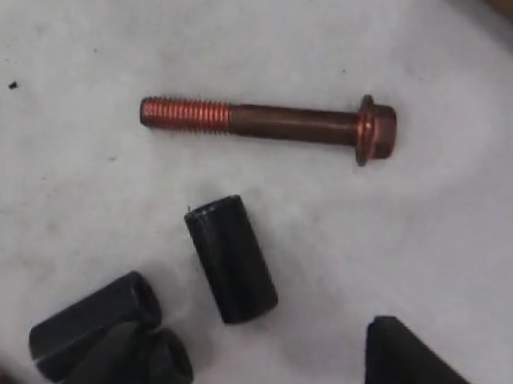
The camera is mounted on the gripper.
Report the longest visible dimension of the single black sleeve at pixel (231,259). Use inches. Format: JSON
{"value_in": 1.4}

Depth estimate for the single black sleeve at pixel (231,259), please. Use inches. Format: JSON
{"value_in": 6.2}

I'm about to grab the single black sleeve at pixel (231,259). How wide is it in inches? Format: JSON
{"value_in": 0.7}

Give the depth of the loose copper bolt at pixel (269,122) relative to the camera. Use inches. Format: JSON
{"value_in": 6.3}

